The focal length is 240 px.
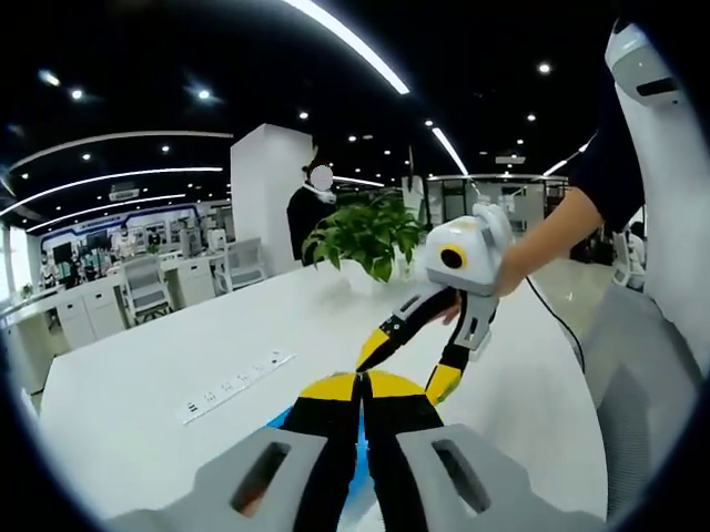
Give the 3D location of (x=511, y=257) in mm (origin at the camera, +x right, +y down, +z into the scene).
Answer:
(174, -11, 229)

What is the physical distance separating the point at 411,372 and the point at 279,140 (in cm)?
353.1

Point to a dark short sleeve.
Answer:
(609, 155)

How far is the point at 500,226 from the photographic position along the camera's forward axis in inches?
7.27

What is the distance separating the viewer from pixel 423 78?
7.327 ft

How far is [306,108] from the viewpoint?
2.812m

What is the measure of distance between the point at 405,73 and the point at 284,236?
2.756 metres

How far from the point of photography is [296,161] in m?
3.286

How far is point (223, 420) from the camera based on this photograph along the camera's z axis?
0.255m

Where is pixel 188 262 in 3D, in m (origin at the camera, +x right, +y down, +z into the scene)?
(-1.804, -0.058, 1.988)

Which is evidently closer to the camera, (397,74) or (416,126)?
(397,74)

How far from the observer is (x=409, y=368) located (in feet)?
1.274

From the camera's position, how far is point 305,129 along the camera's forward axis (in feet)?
11.225

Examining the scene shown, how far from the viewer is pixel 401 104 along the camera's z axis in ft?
9.718

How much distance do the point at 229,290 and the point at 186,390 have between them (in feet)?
7.207

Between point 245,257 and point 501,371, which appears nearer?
point 501,371

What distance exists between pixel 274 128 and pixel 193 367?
345.0cm

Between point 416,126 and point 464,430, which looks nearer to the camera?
point 464,430
